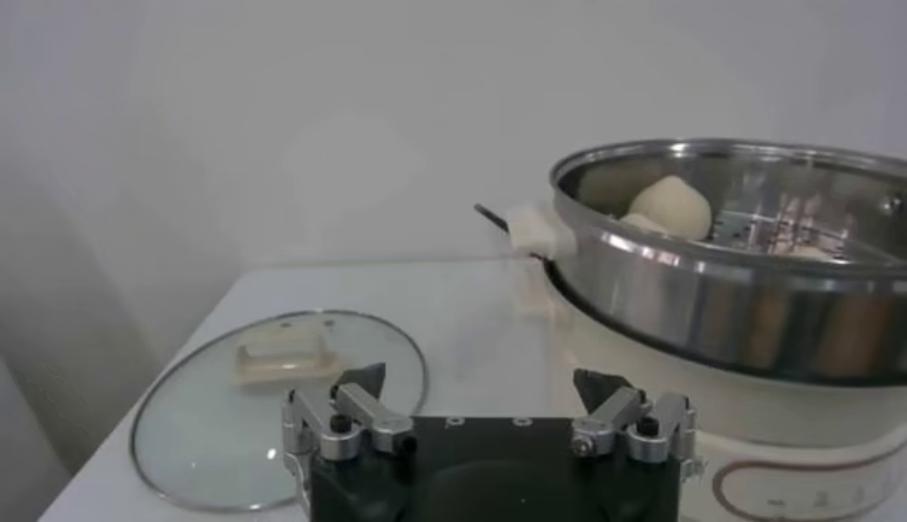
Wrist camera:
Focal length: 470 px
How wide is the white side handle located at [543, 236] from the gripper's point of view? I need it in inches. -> 1.6 inches.
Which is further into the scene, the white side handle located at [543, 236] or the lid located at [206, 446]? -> The lid.
